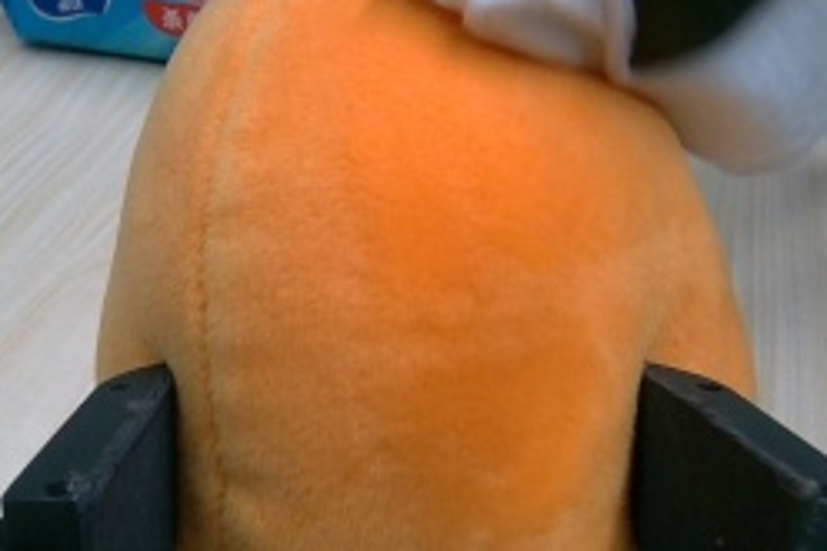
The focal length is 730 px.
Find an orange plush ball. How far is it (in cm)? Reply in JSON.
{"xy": [421, 255], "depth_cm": 7.6}
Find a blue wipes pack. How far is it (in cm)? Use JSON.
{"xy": [118, 8], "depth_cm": 27.5}
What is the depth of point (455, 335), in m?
0.07
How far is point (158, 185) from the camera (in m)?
0.09
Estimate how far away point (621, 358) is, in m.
0.08
